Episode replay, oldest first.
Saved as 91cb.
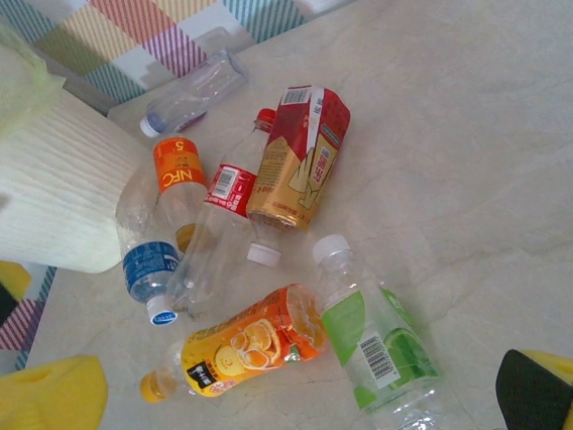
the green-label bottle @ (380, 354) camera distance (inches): 10.4
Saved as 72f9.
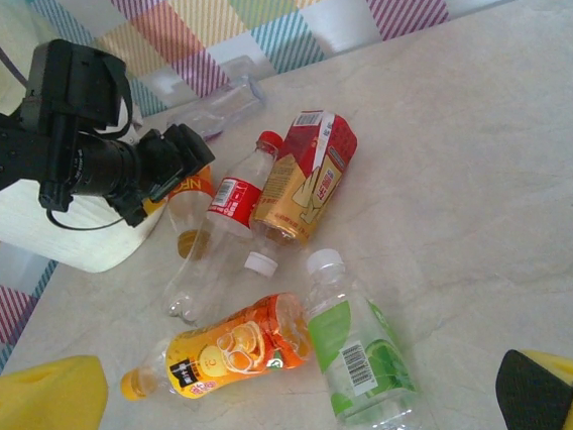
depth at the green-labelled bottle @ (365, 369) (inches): 10.4
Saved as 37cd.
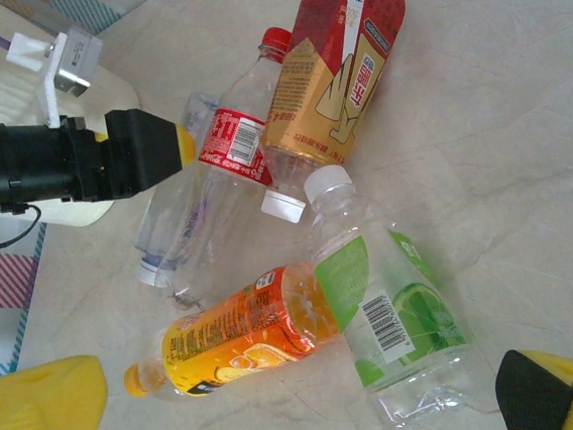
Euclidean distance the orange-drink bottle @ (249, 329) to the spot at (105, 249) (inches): 13.1
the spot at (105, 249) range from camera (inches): 20.0
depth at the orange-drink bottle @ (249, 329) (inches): 9.8
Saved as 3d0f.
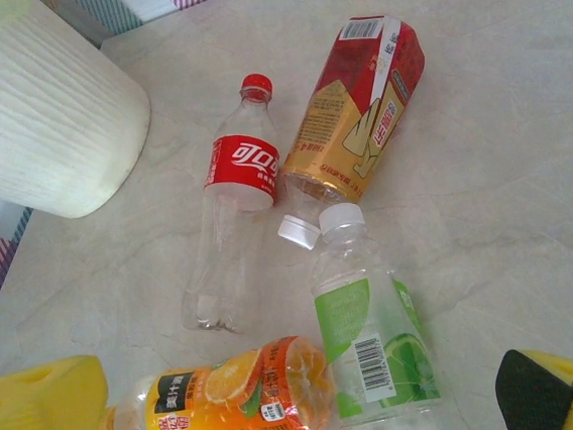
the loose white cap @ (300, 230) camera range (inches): 11.7
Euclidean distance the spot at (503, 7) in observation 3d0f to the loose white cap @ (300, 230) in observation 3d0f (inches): 9.6
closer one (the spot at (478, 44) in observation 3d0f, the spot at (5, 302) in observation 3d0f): spot at (478, 44) in observation 3d0f
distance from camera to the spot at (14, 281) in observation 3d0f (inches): 23.1
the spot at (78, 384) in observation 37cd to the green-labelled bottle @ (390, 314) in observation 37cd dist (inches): 6.0
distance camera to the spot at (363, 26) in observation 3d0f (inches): 11.8
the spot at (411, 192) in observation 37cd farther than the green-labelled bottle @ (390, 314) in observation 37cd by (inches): 2.8
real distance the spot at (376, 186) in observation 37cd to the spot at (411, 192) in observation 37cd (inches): 1.1
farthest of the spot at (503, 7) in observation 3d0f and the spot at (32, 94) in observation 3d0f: spot at (32, 94) in observation 3d0f
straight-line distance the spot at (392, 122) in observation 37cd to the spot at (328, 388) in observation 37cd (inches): 7.7
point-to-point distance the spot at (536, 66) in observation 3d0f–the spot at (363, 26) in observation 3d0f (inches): 5.1
